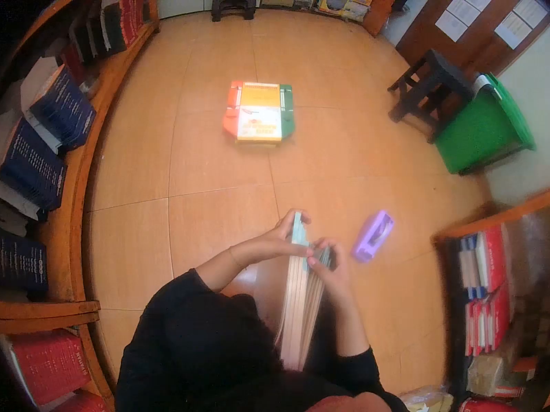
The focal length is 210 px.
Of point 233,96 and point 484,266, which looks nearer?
point 484,266

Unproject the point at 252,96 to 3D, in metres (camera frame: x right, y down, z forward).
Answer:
(-0.108, -0.481, 0.835)

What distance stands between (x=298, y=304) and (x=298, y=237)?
0.396 ft

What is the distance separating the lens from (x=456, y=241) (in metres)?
0.659

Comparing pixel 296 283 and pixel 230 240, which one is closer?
pixel 296 283

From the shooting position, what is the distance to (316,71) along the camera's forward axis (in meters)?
1.044

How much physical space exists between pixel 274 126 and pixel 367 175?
46.3 centimetres

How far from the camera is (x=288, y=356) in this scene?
0.305 m

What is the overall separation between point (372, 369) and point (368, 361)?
0.086 ft

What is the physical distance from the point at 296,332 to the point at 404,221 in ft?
2.440

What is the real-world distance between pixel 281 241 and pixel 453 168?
122.1cm

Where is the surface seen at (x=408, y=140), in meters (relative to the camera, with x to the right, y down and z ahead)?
(0.739, -0.382, 0.974)

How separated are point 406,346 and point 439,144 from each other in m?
1.113

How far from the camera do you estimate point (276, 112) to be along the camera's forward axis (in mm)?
830

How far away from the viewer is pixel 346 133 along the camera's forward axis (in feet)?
3.044

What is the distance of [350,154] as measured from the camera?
89.5 cm

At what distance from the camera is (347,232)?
2.566ft

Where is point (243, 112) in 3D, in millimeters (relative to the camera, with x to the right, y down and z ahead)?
(-134, -383, 808)

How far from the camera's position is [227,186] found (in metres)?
0.752

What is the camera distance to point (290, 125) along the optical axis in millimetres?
858

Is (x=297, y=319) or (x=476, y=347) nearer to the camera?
(x=297, y=319)
